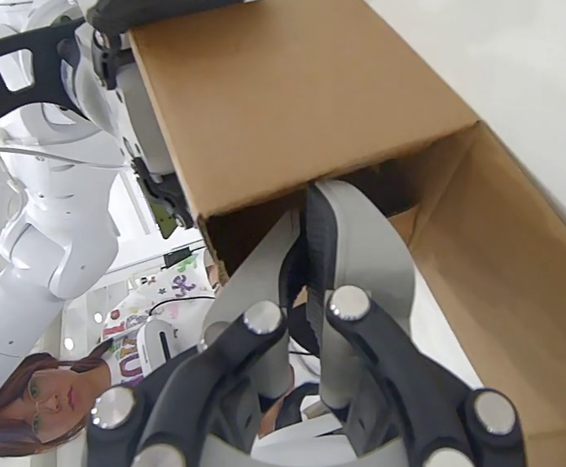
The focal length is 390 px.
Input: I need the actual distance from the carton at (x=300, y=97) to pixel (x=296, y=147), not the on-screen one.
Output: 0.018 m
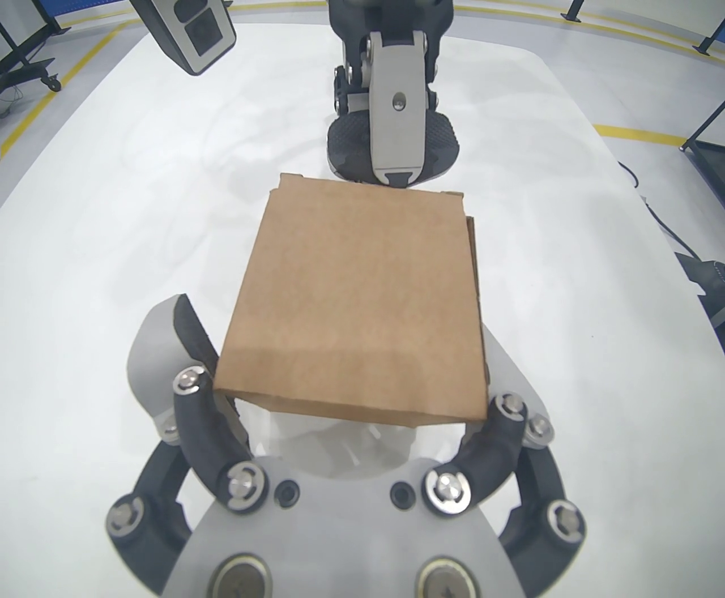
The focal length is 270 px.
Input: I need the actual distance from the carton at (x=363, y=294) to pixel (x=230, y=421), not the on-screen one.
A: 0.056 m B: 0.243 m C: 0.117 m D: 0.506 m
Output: A
